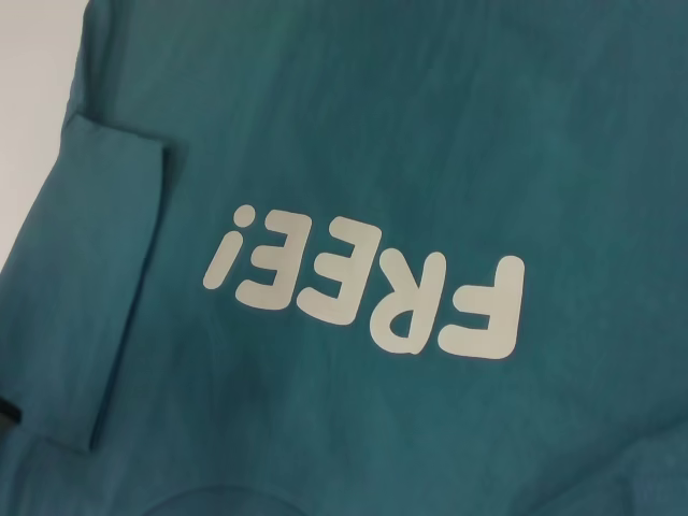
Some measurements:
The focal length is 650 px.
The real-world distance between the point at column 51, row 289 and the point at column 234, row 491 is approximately 18.8 cm.
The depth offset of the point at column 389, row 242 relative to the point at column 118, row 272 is -7.2 cm.
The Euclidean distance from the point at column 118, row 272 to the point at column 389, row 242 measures 17.5 cm.
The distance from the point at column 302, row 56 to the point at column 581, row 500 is 27.4 cm.
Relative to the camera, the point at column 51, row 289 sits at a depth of 41.3 cm.
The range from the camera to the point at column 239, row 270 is 35.7 cm.
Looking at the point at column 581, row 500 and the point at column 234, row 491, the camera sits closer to the point at column 581, row 500.
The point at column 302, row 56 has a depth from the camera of 38.2 cm.
